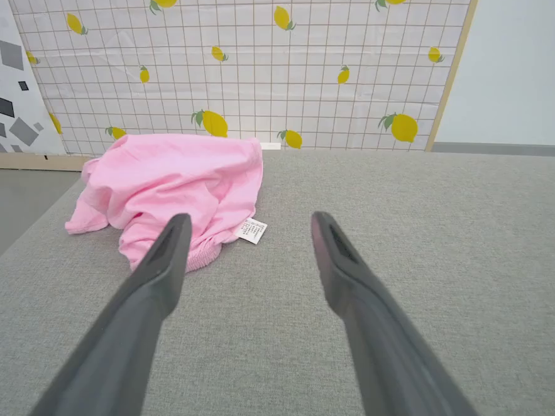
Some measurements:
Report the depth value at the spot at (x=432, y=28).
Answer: 81.6 centimeters
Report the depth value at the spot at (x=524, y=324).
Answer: 25.2 centimeters
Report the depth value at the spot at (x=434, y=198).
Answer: 37.8 centimeters
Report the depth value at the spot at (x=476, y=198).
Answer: 38.2 centimeters
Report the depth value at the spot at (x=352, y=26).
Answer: 81.1 centimeters
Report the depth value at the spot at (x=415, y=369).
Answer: 6.5 centimeters
